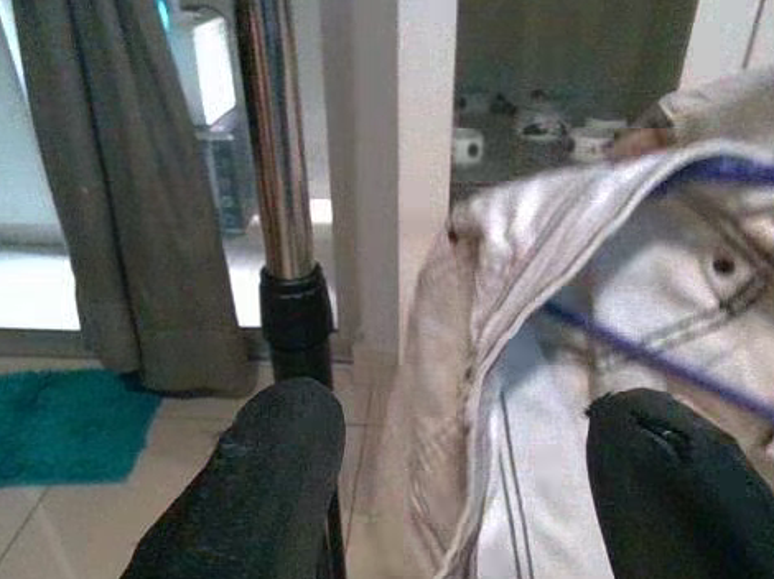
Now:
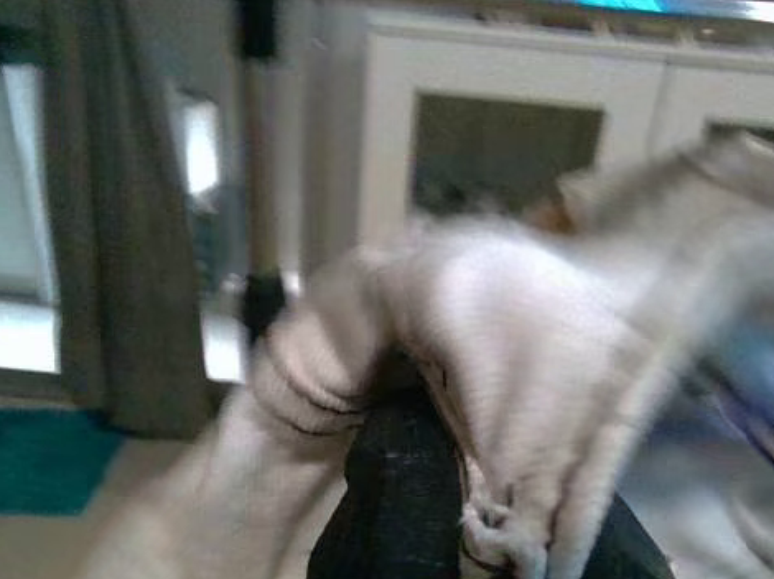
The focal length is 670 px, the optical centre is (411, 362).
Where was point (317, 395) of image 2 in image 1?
moved
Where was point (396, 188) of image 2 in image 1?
[438, 106]
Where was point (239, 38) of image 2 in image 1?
out of view
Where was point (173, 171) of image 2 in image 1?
[180, 107]
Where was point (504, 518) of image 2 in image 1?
moved
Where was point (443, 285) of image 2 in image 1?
moved
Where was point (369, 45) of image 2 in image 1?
out of view
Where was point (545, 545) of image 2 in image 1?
moved
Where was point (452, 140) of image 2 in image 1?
[501, 40]
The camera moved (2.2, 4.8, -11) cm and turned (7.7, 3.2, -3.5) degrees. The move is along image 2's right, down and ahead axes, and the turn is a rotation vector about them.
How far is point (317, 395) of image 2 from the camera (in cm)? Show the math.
Match in image 1: it moved, so can't triangulate
Depth by eye ≈ 10.0 cm
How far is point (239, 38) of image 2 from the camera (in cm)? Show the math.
Match in image 1: out of view, so can't triangulate
Depth by eye ≈ 34.8 cm
